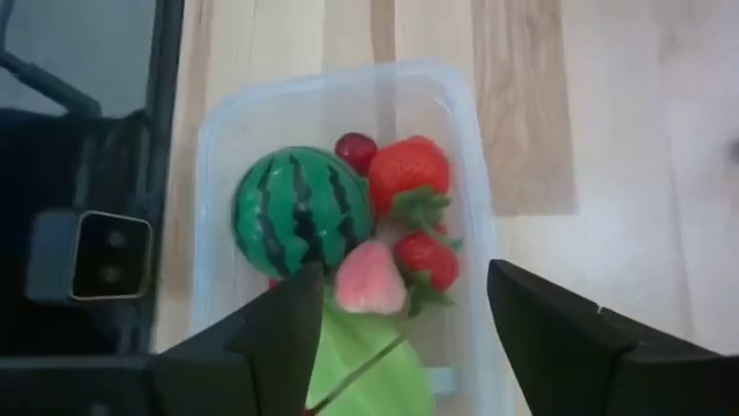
* **the dark cherry at (355, 147) distance from lens (cm):** 18.4
* **pixel (597, 109) range from camera (cm):** 18.9
* **more distant: pixel (462, 109) or pixel (453, 209):** pixel (453, 209)
* **the dark cherry at (355, 147) distance from pixel (462, 109) (cm):** 5.8
* **distance camera to pixel (519, 120) (cm):** 19.5
